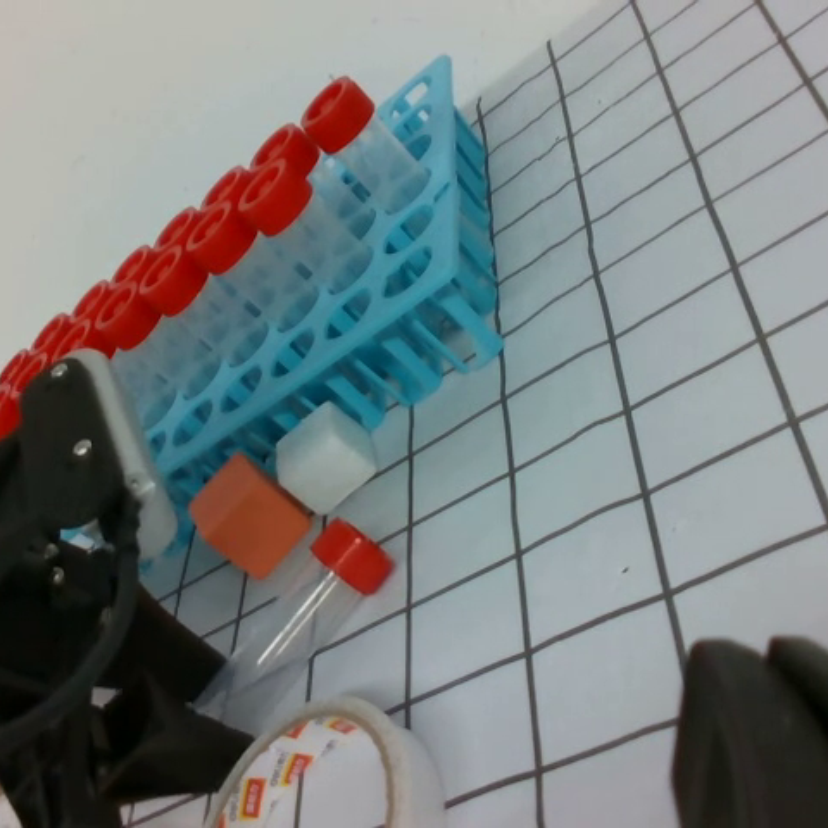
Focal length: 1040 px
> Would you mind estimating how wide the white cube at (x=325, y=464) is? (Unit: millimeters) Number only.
43
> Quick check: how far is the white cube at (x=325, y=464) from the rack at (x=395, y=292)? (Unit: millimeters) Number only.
79
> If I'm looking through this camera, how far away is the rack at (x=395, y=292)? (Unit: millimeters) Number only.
438
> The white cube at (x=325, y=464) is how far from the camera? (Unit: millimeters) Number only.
440
